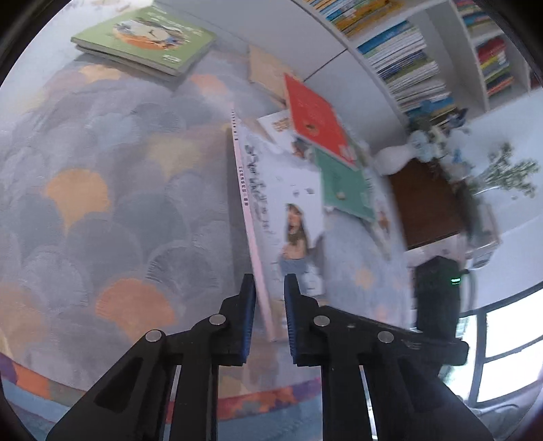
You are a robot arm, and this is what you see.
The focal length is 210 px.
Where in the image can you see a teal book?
(346, 186)
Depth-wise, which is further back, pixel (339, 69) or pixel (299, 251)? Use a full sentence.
Given pixel (339, 69) and pixel (299, 251), the farther one from the lens is pixel (339, 69).
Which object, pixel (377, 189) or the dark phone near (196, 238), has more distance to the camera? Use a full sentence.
I can't see the dark phone here.
